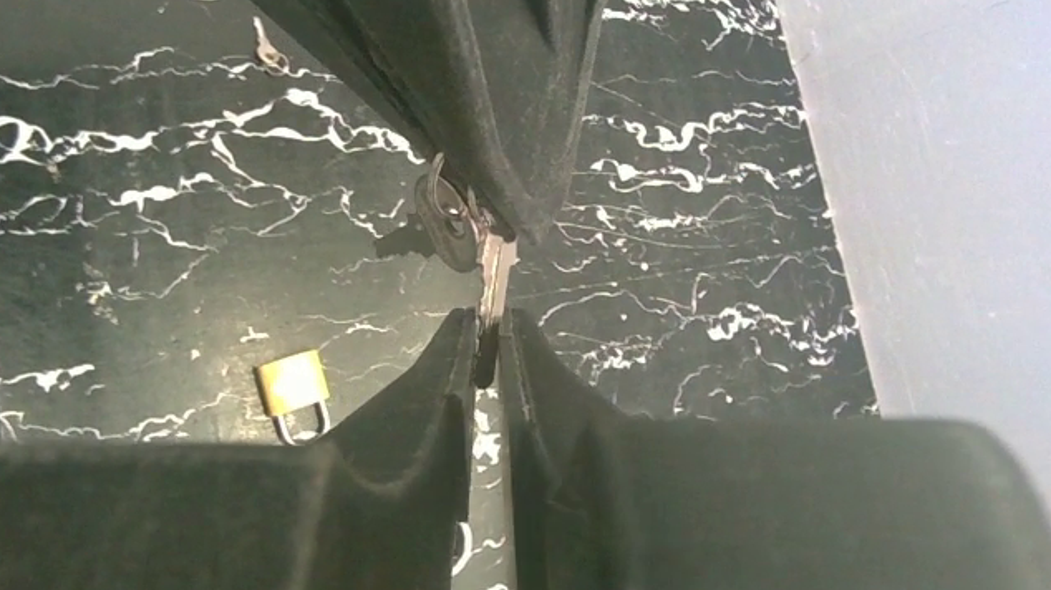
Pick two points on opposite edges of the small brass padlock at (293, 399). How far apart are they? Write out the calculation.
Real size ≈ 3.8 cm
Opposite edges: (264, 409), (327, 390)
Size in the image = √((327 − 264)² + (409 − 390)²) = 66 px
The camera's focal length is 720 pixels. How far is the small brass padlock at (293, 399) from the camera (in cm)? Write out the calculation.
Depth = focal length × real size ÷ size in the image = 720 × 3.8 ÷ 66 = 41.5 cm
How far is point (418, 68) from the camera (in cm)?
9.2
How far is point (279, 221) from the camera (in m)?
0.457
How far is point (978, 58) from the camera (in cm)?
60.1
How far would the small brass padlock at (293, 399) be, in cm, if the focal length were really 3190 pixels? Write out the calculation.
Depth = focal length × real size ÷ size in the image = 3190 × 3.8 ÷ 66 = 183.7 cm
